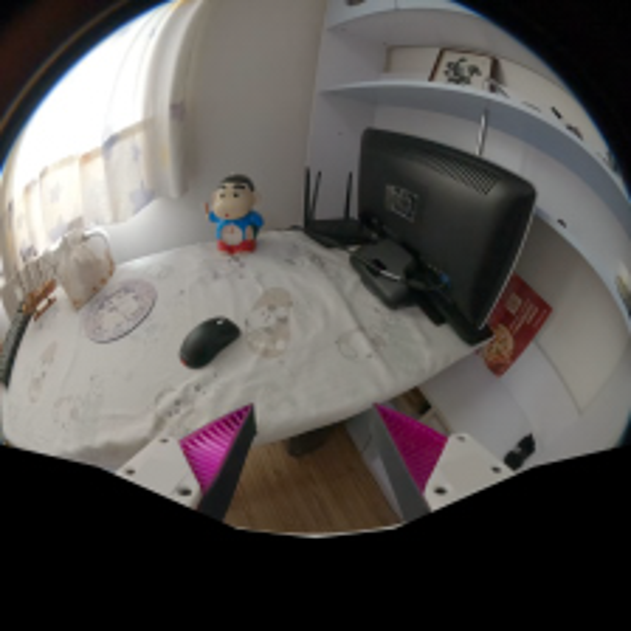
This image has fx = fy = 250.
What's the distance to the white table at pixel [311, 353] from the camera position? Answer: Its depth is about 17 inches.
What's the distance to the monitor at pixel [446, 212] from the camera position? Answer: Its depth is about 15 inches.
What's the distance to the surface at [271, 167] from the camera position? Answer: Its depth is about 32 inches.
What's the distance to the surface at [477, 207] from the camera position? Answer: Its depth is about 13 inches.
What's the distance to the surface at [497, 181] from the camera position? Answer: Its depth is about 11 inches.
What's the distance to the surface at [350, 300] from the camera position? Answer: Its depth is about 22 inches.
